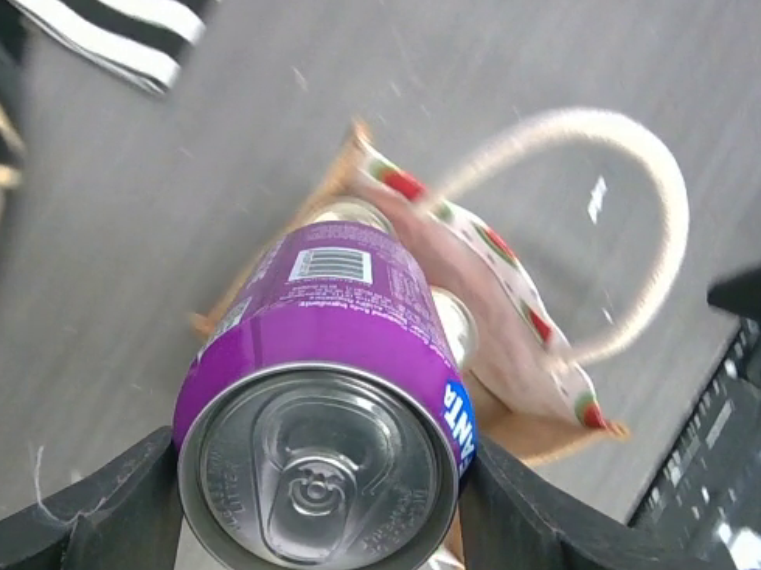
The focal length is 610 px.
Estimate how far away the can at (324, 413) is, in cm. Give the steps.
Real span ≈ 6.0 cm
Opposite edges: (179, 465), (456, 366)
Span in the image = √((456 - 179)² + (465 - 366)²) = 294 px
Distance = focal length × real span / span in the image = 610 × 6.0 / 294 = 12.4 cm
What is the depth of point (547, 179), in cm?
46.8
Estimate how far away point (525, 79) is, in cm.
46.7
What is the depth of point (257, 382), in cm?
11.4
